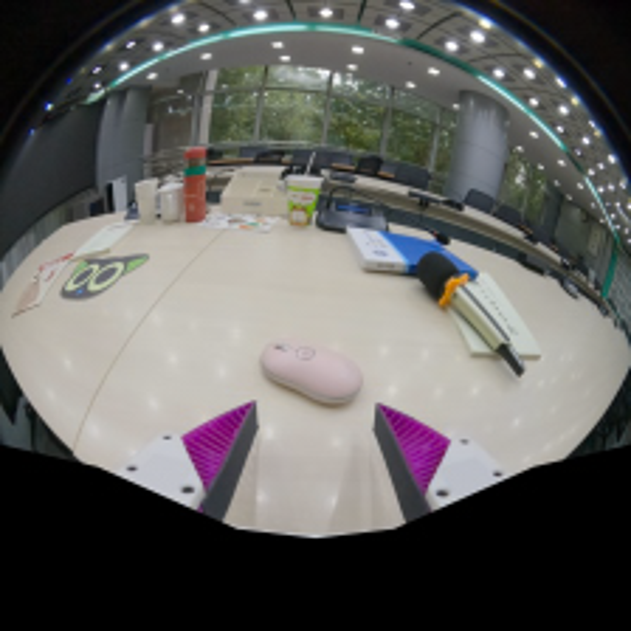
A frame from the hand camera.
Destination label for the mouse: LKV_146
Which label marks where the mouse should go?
The mouse should go to LKV_146.
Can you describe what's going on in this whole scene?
A gripper with two purple-ribbed fingers faces a pale table in a large room that looks like a meeting space. Various items are spread over the table, including a pink mouse, a microphone-like object with a dark foam top, a blue and white book and some cups. Behind it are more tables and chairs, with big windows looking out on green trees.
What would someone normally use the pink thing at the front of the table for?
Moving a computer's pointer and clicking.
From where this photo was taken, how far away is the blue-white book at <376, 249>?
0.50 meters.
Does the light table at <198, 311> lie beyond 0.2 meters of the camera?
Yes.
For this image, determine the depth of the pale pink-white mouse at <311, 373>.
0.23 meters.
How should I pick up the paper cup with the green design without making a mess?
Hold it gently around the sides and keep it upright, in case there is something inside.
